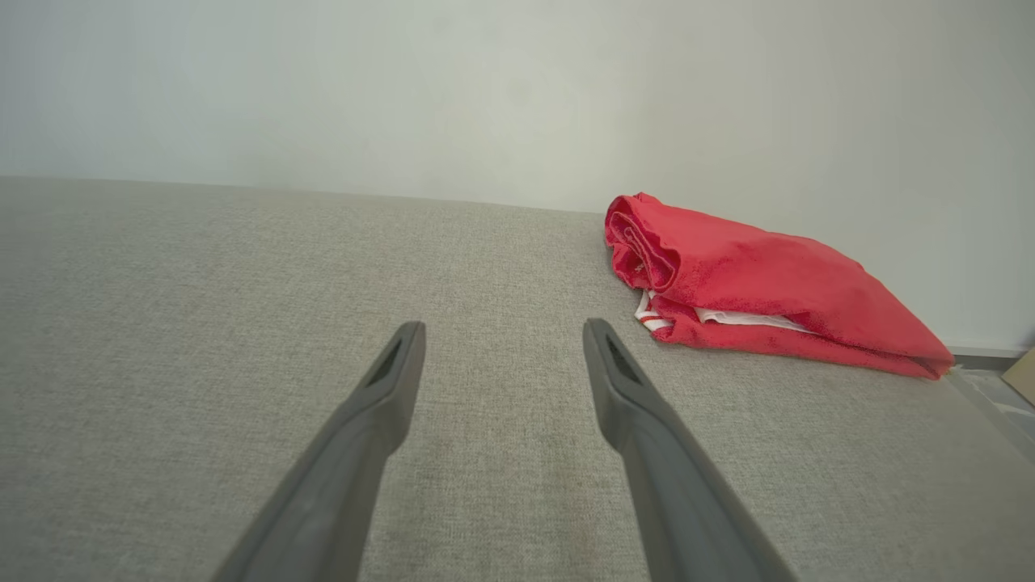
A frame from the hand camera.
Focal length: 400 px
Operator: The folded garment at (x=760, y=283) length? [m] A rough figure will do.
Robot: It's 0.22 metres long.
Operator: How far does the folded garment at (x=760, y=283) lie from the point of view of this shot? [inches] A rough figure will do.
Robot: Estimated at 9 inches.
